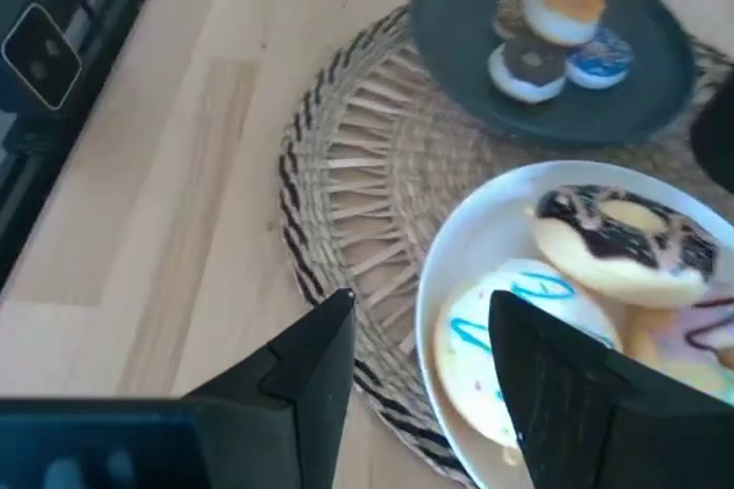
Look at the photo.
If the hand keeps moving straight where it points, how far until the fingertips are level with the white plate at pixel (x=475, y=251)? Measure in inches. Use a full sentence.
The forward offset of the white plate at pixel (x=475, y=251) from the gripper's fingertips along the tool axis is 4.7in.
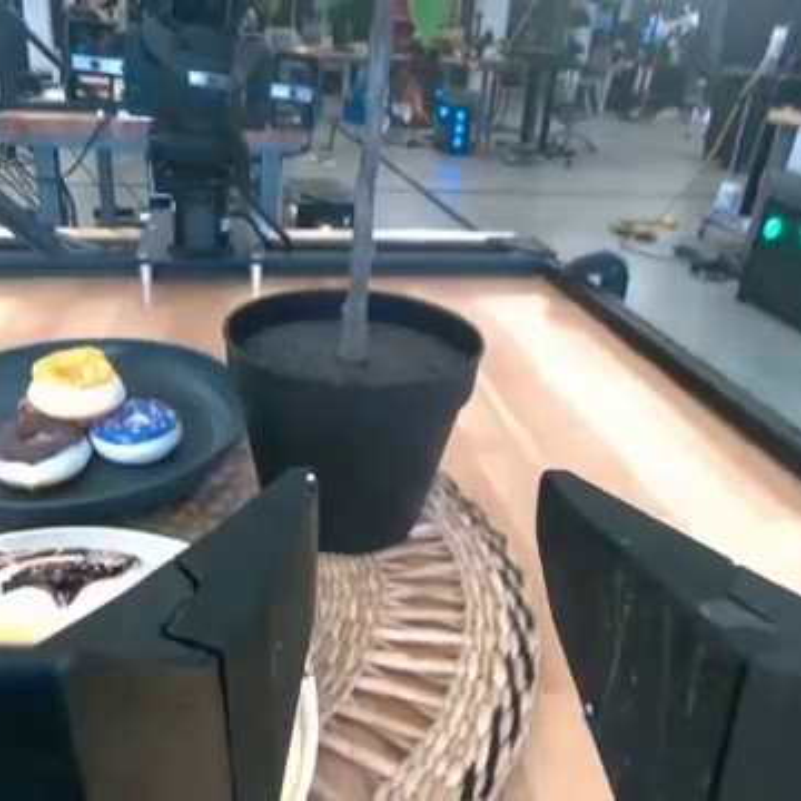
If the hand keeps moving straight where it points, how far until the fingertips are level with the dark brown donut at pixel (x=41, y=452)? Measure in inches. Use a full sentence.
The forward offset of the dark brown donut at pixel (x=41, y=452) from the gripper's fingertips along the tool axis is 9.3in.
